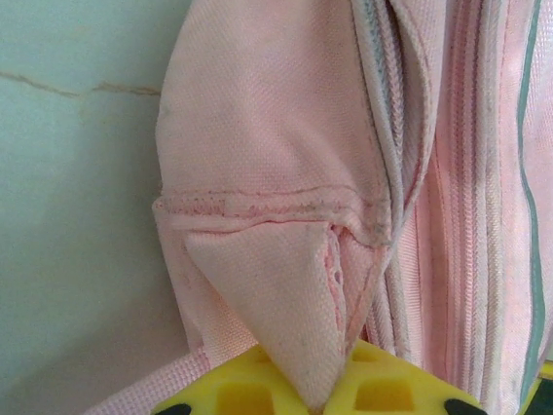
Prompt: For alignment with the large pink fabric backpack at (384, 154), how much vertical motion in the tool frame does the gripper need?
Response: up 4.9 cm

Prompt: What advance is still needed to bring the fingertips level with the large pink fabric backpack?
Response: 0.7 cm

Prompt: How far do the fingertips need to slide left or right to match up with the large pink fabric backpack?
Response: right 1.3 cm

